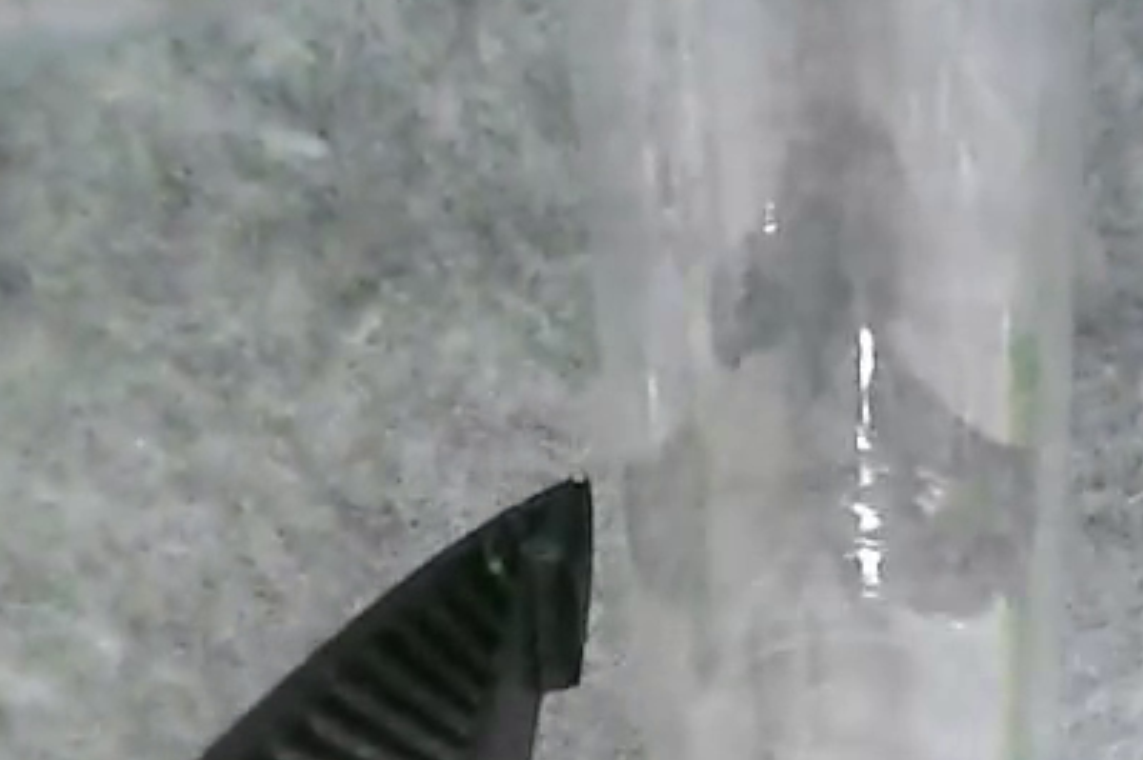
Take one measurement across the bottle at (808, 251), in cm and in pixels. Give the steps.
Actual size ≈ 5.1 cm
Edge pixels: (592, 251), (1072, 251)
Size in pixels = 1072 - 592 = 480 px
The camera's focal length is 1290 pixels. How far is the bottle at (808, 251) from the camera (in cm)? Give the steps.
Depth = focal length · actual size / size in pixels = 1290 · 5.1 / 480 = 13.7 cm
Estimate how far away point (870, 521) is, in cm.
14.6
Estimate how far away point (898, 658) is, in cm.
15.3
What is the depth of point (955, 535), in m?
0.147
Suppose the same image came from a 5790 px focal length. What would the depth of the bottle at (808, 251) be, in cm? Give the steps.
Depth = focal length · actual size / size in pixels = 5790 · 5.1 / 480 = 61.5 cm
